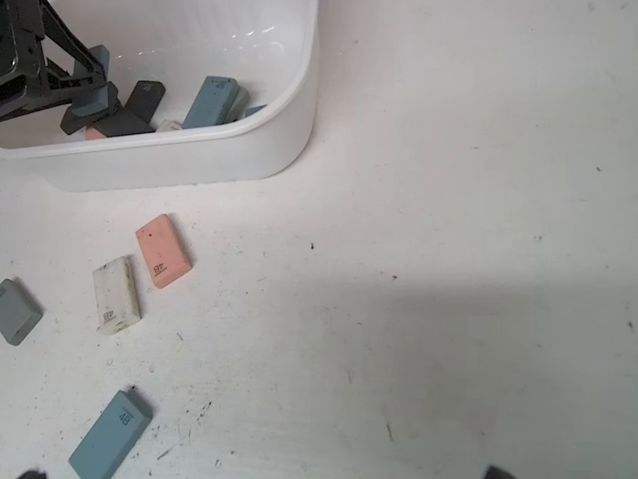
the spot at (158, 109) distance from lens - 0.35 m
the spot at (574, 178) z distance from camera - 0.26 m
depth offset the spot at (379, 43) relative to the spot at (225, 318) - 0.07 m
